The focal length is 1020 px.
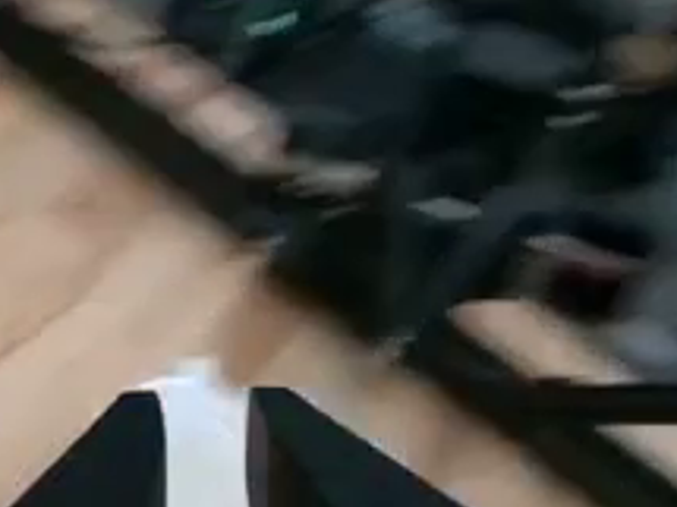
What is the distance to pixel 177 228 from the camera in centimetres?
71.0

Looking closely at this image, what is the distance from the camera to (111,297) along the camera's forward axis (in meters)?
0.617

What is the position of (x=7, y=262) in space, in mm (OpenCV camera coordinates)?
(-198, 6, 586)

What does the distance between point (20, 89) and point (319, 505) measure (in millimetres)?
703

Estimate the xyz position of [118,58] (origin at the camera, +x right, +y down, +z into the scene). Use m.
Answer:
(-0.182, -0.161, 0.822)

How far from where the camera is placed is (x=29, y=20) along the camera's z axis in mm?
782

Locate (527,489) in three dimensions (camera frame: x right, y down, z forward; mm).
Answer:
(118, 155, 706)

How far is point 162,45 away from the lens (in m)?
0.885

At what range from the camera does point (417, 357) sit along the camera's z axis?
2.455 ft

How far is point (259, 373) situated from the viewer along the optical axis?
640 mm

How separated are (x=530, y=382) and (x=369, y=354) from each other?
119 millimetres

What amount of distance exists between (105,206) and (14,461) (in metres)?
0.242

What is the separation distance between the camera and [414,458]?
665 mm

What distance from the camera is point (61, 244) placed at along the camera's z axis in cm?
62.5

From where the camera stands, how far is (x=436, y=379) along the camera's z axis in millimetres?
745

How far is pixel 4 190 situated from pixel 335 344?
0.806 ft
